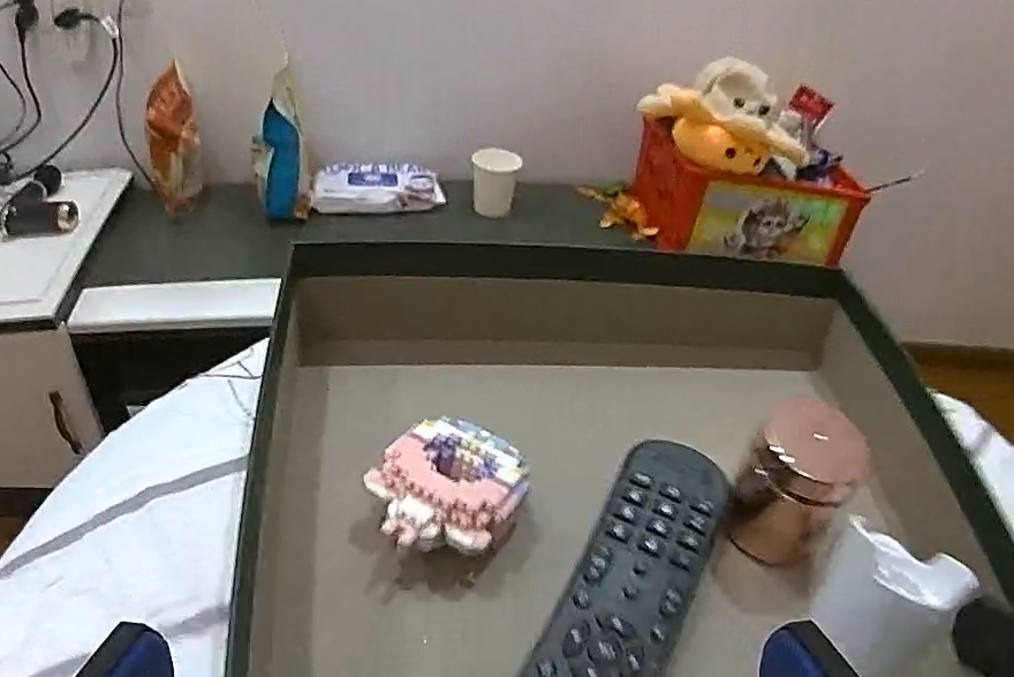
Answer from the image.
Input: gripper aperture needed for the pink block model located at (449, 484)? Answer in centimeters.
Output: 5.9 cm
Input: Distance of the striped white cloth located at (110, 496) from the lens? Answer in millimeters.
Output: 268 mm
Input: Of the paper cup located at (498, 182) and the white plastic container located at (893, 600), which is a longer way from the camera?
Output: The paper cup
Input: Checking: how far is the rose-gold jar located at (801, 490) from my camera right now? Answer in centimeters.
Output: 23.6 cm
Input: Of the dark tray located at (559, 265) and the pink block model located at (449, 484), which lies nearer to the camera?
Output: The pink block model
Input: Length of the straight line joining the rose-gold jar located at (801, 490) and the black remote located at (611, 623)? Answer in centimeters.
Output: 8.5 cm
